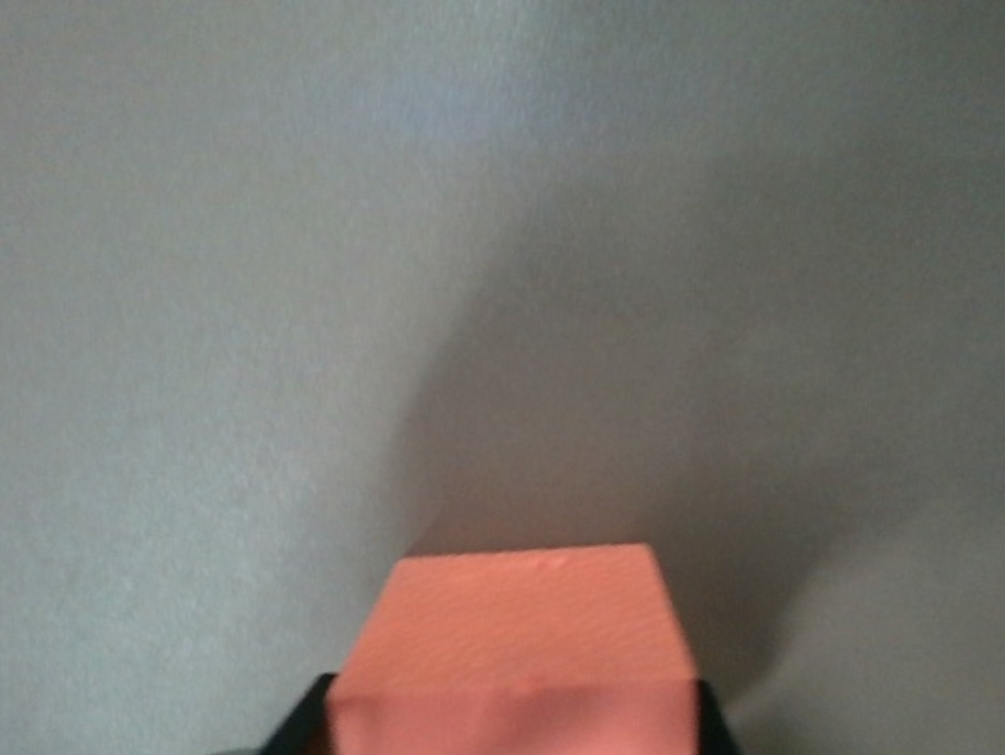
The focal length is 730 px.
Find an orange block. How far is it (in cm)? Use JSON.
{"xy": [512, 701], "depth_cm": 11.5}
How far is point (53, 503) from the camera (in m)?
0.165
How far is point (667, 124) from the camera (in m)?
0.148
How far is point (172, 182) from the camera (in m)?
0.148
